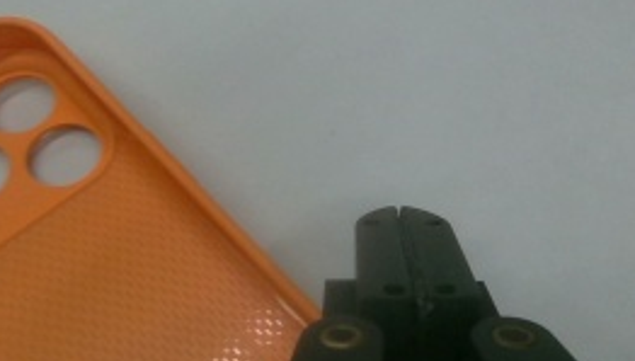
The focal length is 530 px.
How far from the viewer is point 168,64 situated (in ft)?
0.464

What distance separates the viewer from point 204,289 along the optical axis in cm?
10.9

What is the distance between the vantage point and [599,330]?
10.5 centimetres

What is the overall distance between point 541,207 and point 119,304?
3.75 inches

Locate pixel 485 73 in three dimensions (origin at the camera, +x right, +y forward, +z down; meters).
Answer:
(0.045, 0.139, -0.028)

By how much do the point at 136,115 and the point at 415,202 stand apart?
0.071m

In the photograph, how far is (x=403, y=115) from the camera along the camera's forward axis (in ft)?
0.436

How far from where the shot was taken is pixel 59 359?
102 mm

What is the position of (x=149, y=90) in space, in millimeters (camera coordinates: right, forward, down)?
(-42, 137, -22)

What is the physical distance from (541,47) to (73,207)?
0.126 m

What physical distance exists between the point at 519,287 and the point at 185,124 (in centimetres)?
8.7

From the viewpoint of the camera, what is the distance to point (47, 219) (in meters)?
0.117

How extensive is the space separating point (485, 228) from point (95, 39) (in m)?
0.112

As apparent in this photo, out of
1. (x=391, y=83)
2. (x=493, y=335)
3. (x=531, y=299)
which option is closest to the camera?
(x=493, y=335)

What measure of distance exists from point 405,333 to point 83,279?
7.5cm

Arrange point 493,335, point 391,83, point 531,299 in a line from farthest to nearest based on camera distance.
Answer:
point 391,83 > point 531,299 > point 493,335

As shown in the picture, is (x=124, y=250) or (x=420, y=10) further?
(x=420, y=10)

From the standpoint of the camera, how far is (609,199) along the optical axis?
0.395 ft

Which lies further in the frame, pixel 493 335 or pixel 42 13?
pixel 42 13

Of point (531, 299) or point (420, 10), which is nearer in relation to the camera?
point (531, 299)

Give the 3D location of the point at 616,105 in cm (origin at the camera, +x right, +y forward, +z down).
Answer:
(7.8, 13.4, -2.0)

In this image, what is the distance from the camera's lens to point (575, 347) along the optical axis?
10.3 centimetres

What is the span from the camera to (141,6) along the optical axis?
152 millimetres
